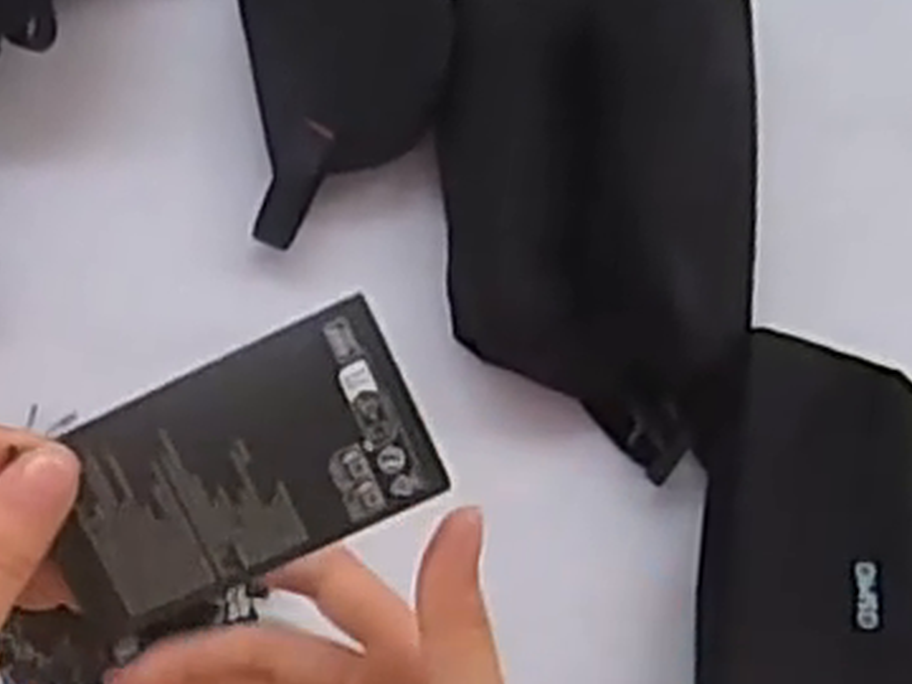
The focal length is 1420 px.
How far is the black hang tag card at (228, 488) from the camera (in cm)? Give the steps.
Edges: (52, 558), (408, 387)
Real size ≈ 8.9 cm
Size in pixels = √((408 − 52)² + (558 − 387)²) = 395 px
Distance = focal length × real size ÷ size in pixels = 1420 × 8.9 ÷ 395 = 32.0 cm
